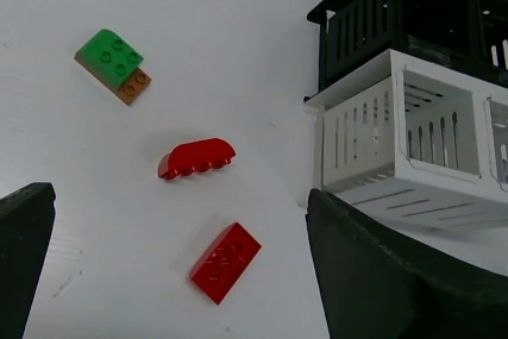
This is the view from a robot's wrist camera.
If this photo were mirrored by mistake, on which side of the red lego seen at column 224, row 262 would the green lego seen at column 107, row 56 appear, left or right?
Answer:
right
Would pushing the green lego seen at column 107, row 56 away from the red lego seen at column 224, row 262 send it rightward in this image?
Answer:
no
